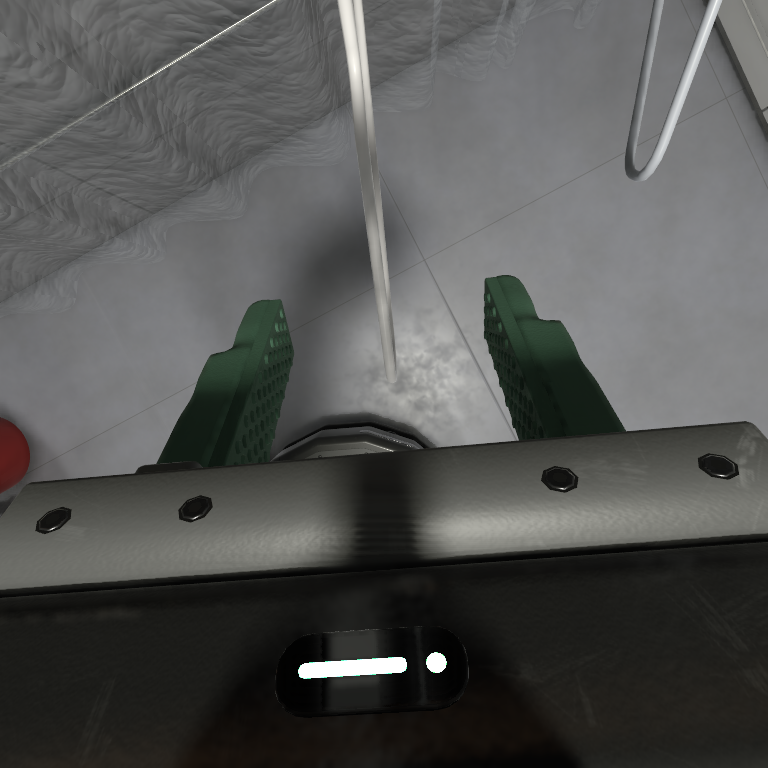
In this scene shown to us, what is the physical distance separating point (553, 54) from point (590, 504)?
4.847 feet

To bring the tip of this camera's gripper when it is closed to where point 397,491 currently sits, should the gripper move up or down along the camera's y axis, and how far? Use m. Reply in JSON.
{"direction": "down", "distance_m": 0.036}

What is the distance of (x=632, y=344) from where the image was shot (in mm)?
1306

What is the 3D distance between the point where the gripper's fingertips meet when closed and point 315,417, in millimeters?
1221

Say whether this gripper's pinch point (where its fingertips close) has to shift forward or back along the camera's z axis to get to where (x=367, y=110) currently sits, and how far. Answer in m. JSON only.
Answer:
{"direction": "forward", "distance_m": 0.042}

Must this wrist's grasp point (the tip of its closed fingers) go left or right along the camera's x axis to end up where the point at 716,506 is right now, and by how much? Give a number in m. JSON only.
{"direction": "right", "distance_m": 0.040}

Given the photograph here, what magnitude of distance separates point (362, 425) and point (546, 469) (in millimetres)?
1185

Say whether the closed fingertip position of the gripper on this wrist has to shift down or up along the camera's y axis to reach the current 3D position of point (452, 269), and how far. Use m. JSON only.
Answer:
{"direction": "up", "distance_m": 0.265}

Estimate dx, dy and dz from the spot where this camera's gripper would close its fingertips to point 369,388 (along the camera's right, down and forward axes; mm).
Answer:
(-38, 32, 1188)

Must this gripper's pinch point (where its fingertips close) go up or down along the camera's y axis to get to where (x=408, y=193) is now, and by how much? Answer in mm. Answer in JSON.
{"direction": "up", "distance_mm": 451}

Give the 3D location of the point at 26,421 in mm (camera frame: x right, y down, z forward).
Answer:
(-959, 101, 1408)

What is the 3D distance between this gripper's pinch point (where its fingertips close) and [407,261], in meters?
1.188

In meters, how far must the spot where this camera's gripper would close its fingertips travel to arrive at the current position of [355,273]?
1.192

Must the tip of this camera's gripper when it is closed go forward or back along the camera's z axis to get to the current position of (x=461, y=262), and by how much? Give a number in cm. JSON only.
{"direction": "forward", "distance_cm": 114.5}

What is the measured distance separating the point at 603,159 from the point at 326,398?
0.898 metres

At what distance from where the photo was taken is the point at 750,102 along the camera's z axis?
1237mm

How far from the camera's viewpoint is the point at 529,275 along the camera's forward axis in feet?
4.273

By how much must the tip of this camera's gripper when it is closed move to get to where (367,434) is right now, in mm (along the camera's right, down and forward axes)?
(-36, 129, 961)

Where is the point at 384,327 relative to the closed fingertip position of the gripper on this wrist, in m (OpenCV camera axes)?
(0.000, 0.002, 0.014)

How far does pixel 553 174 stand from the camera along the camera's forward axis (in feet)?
4.187
